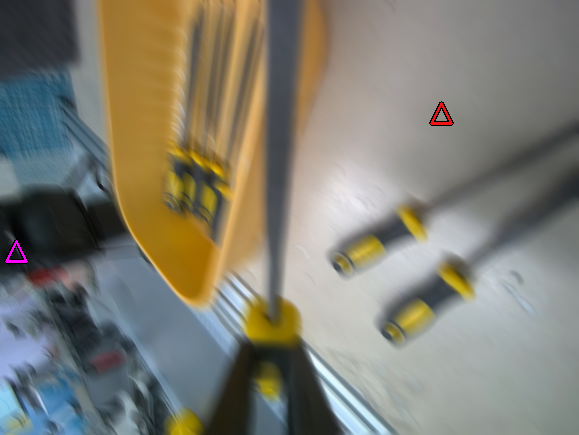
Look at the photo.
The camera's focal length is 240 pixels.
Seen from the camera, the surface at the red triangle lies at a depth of 12.6 cm.
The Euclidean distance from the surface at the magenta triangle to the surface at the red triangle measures 37.4 cm.
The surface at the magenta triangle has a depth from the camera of 22.5 cm.
